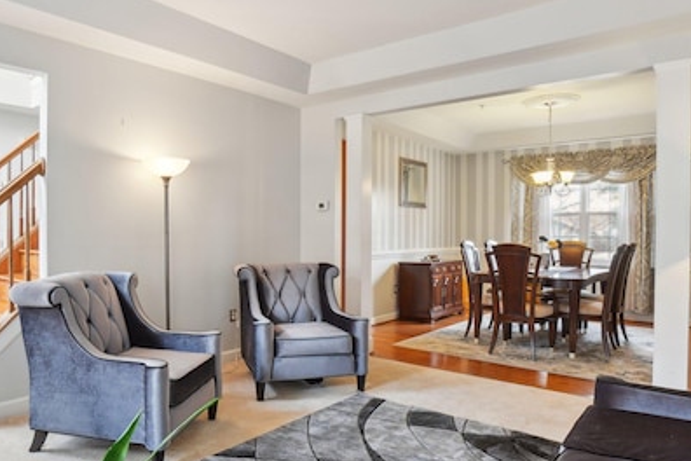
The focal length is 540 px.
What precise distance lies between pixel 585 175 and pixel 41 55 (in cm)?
683

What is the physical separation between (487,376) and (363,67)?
2.74 metres

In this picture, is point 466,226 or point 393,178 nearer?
point 393,178

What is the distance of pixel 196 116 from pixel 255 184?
87cm

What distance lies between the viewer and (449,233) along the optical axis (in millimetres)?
8616

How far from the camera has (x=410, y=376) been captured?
4345 millimetres

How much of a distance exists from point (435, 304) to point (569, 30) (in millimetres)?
3876

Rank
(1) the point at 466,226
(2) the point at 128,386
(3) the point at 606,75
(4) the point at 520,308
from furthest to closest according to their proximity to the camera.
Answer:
(1) the point at 466,226 > (4) the point at 520,308 > (3) the point at 606,75 > (2) the point at 128,386

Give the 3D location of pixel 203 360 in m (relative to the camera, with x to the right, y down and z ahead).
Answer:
(-0.82, 0.74, 2.93)

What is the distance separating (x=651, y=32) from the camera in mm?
3748

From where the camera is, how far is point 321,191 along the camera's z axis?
5303 millimetres

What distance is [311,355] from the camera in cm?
373

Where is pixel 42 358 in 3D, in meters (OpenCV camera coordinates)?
(-1.56, 0.66, 2.54)

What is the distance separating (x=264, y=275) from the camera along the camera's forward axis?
4.20 meters

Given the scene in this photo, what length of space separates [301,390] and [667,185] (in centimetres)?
279

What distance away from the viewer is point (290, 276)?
4.28 m

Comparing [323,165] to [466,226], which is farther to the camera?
[466,226]

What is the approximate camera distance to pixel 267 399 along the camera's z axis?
142 inches

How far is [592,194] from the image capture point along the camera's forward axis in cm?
792

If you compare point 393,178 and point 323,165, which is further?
point 393,178

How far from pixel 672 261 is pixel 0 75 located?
252 inches

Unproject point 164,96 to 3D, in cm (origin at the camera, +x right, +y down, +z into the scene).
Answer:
(-142, -104, 407)

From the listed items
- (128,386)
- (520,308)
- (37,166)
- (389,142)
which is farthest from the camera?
(389,142)
